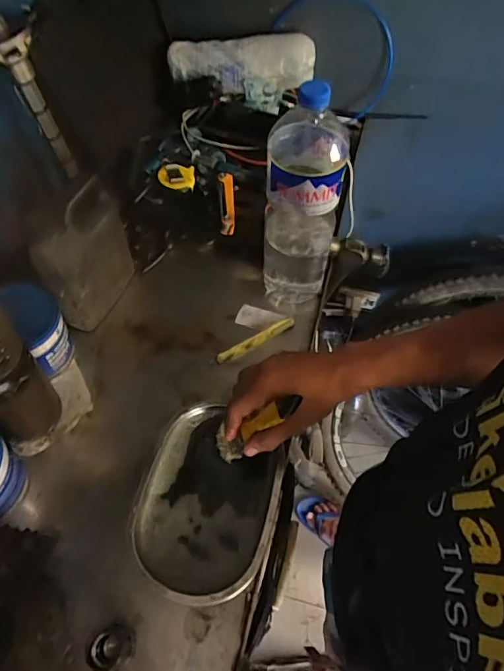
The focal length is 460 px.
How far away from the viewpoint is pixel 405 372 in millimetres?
460

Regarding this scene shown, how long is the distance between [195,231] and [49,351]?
0.955ft

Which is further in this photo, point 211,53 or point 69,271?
point 211,53

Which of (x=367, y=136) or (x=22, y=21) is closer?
(x=22, y=21)

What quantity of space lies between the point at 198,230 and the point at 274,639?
103.8 cm

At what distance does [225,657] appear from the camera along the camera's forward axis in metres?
0.459

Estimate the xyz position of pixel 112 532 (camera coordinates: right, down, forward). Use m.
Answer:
(-0.163, 0.230, 0.535)

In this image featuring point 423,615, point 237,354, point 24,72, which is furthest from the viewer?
point 237,354

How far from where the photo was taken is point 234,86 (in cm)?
80.7

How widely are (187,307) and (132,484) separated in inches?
10.32

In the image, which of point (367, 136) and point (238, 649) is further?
point (367, 136)

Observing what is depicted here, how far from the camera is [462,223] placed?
1026 millimetres

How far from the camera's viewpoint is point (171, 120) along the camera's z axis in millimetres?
850

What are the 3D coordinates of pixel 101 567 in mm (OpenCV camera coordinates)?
(-168, 259, 511)

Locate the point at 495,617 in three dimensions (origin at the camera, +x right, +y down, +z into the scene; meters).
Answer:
(0.134, 0.155, 0.251)

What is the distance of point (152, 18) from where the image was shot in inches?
28.59

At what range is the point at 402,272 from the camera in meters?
1.224

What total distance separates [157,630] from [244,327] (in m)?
0.384

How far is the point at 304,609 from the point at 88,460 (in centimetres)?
90.0

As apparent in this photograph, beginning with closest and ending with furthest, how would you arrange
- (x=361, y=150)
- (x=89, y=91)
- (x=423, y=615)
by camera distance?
(x=423, y=615), (x=89, y=91), (x=361, y=150)

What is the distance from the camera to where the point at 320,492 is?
4.330 feet

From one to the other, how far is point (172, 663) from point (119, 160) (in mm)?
657

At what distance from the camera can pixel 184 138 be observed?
779 mm
